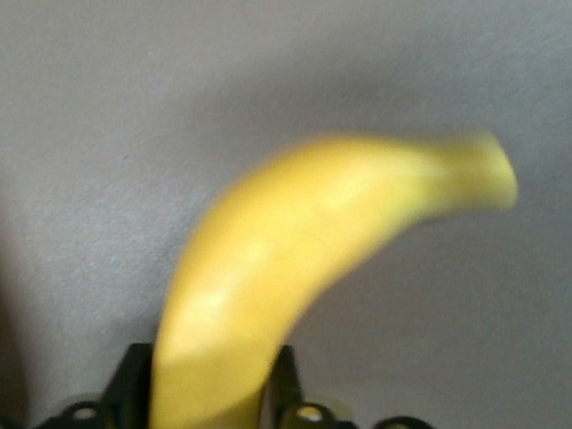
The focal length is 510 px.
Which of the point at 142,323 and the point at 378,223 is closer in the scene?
the point at 378,223

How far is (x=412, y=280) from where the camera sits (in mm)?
166

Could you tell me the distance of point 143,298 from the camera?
16.6cm

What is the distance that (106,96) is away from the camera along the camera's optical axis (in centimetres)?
16.2

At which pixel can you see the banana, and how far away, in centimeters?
(276,259), 13.1 centimeters

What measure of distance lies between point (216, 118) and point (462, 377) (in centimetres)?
11.4

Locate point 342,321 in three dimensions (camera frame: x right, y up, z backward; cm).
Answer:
(1.8, -3.4, -16.7)

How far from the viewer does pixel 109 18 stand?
160 mm

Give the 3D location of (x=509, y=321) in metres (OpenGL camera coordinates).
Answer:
(0.070, -0.033, -0.166)

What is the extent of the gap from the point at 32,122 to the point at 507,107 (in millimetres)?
153

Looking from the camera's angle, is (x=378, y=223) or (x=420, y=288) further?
(x=420, y=288)

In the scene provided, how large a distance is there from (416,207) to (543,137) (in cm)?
4.9

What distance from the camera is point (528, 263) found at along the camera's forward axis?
0.542 feet

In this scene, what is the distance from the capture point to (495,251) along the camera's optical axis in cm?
16.5

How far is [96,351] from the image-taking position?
0.168m

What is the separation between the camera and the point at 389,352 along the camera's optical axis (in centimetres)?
16.8

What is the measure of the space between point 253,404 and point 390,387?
0.172 ft
